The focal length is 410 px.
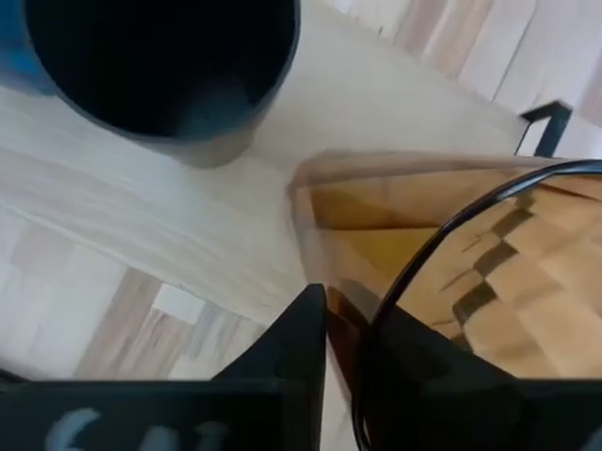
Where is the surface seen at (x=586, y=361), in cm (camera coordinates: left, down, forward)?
(-7.9, 3.8, 11.2)

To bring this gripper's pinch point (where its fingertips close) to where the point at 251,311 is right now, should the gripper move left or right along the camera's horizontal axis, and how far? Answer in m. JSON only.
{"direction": "left", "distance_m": 0.040}

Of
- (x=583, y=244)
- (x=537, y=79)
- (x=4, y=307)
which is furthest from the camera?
(x=537, y=79)

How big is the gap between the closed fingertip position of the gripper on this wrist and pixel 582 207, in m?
0.076

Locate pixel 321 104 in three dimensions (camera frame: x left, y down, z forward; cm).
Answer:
(-1.3, -7.9, 26.5)

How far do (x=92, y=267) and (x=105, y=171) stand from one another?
170 mm

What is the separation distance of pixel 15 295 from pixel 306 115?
31.5cm

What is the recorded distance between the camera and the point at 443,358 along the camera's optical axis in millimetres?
64

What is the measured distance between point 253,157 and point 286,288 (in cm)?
8.6

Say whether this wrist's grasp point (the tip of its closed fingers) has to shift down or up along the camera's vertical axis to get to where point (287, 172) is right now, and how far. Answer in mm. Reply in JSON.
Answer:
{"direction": "up", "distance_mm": 54}

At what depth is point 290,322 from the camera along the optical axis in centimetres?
7.9

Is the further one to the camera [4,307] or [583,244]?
[4,307]

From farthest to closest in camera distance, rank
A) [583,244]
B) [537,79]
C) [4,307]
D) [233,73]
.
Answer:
1. [537,79]
2. [4,307]
3. [233,73]
4. [583,244]

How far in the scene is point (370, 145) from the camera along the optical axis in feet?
0.887

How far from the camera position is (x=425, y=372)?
60mm

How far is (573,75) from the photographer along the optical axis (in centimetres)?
45.2

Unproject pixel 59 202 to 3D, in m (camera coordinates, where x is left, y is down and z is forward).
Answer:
(0.144, -0.014, 0.238)

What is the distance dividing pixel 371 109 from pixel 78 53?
186 millimetres

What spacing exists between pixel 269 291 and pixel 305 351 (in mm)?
193

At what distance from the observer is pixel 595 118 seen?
1.495 feet

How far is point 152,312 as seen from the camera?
38.4 centimetres

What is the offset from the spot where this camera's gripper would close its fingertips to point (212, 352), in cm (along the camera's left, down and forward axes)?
(9.5, 10.3, 28.2)

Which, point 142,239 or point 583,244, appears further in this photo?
point 142,239

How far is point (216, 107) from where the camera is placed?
0.803ft

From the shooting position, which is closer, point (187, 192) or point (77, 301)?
point (187, 192)

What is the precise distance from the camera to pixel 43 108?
237 mm

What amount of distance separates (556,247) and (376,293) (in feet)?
0.227
